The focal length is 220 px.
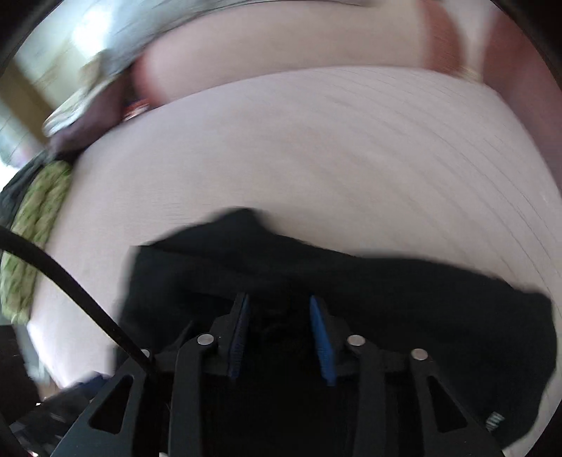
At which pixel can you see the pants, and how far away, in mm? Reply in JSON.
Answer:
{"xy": [386, 288], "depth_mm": 130}

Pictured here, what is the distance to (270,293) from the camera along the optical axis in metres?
0.14

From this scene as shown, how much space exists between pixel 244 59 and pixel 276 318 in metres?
0.49

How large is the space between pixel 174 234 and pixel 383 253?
0.648 ft

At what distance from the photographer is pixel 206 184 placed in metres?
0.25

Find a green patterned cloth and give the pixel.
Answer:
(32,232)

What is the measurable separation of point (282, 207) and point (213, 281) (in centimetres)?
9.7

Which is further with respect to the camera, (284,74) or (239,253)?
(284,74)

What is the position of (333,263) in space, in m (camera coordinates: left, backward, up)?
(-0.038, -0.148, -0.016)

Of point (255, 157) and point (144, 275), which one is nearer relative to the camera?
point (144, 275)

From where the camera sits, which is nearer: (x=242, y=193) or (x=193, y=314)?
(x=193, y=314)

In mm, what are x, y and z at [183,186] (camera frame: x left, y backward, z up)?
(126, -259, 72)

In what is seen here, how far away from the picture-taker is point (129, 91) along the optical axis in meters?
0.41

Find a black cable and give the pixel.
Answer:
(70,278)

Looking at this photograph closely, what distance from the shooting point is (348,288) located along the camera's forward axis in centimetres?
13.5

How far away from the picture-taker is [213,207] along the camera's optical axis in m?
0.23

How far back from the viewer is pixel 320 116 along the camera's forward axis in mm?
250

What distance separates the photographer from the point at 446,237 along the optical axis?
0.15 m

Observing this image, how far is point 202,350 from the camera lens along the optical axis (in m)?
0.07

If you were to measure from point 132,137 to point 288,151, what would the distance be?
0.43m
